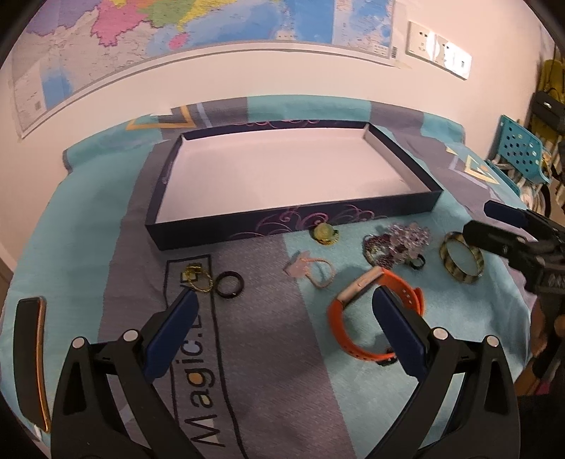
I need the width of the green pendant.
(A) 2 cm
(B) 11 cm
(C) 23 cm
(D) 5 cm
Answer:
A
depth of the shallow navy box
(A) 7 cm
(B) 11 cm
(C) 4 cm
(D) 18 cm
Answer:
D
